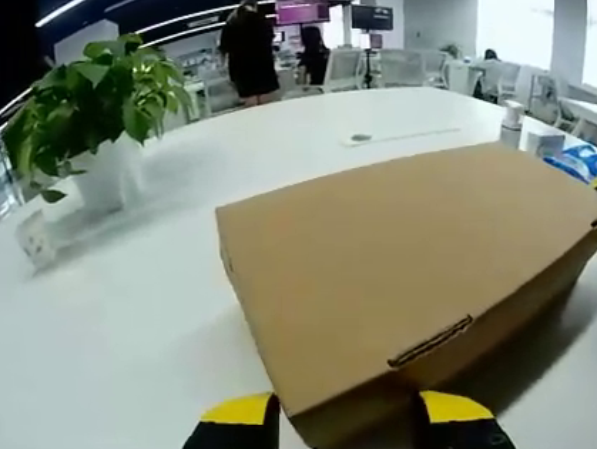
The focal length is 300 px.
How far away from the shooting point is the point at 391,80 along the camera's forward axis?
9.472 feet

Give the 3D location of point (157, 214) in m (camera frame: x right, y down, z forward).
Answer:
(-0.219, -0.021, 0.431)

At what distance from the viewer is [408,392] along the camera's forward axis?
0.329 ft

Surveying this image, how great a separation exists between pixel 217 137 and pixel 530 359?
0.772 m

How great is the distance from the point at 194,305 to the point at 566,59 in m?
5.543

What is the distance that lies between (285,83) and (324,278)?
3.197 metres

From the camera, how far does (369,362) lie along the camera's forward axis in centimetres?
9.1

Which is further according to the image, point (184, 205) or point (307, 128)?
point (307, 128)

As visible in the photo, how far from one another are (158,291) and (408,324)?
26.4cm

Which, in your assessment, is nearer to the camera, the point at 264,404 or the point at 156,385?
the point at 264,404

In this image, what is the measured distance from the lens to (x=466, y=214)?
15.3 cm

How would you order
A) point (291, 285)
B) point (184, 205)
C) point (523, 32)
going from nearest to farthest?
point (291, 285) → point (184, 205) → point (523, 32)

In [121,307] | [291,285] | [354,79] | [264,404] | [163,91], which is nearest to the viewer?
[264,404]

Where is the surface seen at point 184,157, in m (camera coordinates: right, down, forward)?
(-0.264, -0.157, 0.649)

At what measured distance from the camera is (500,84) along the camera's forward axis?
3543 millimetres

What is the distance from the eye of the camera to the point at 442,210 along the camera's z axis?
0.523 feet

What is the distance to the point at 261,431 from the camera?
0.255 ft

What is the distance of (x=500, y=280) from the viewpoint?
0.356 feet

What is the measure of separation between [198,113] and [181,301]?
3.213 meters

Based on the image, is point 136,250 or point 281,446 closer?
point 281,446

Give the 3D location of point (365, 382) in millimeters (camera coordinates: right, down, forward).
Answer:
(20, 50, 85)

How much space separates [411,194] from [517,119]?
327 mm

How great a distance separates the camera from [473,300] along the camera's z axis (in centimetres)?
10.3
